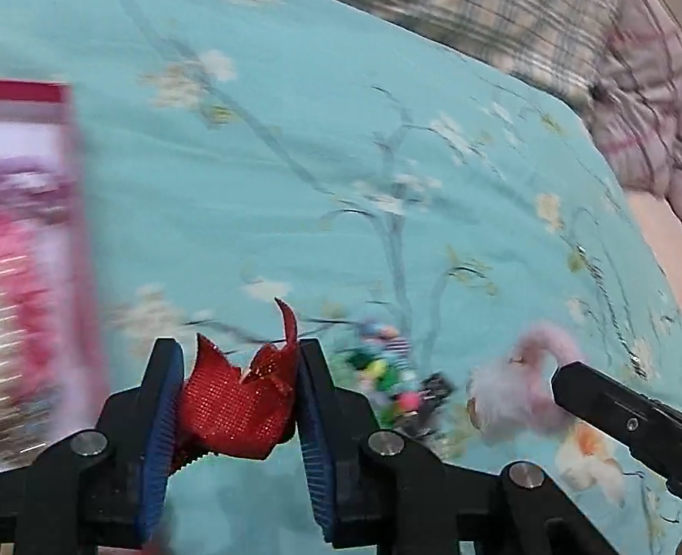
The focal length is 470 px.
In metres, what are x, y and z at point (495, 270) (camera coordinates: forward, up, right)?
(0.367, 0.003, 0.124)

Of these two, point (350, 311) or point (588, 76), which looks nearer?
point (350, 311)

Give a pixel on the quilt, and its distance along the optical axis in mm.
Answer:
(297, 112), 347 mm

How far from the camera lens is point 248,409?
0.11 meters

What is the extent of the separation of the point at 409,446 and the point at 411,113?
374 millimetres

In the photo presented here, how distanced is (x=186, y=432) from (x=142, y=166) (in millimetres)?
207

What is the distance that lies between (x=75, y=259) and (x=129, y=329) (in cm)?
4.4

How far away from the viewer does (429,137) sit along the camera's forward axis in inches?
16.03

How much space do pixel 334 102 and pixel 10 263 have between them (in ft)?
0.93

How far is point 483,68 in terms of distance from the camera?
560 mm

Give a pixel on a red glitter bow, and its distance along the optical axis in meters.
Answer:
(239, 405), 0.107 meters

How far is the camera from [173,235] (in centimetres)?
25.6

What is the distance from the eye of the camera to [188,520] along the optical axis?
0.19 meters

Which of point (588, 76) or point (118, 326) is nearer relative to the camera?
point (118, 326)

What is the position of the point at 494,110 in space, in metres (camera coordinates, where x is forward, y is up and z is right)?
(0.503, 0.182, 0.183)

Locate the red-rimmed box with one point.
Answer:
[81, 204]

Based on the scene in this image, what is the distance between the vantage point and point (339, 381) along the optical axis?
0.849 feet

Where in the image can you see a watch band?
(393, 374)

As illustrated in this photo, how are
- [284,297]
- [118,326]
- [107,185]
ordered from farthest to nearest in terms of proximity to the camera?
[284,297]
[107,185]
[118,326]

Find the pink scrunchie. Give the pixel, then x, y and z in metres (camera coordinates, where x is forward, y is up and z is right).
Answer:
[528,381], at (0.186, -0.044, 0.080)

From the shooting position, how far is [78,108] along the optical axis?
9.73 inches

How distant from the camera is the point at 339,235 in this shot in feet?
1.05
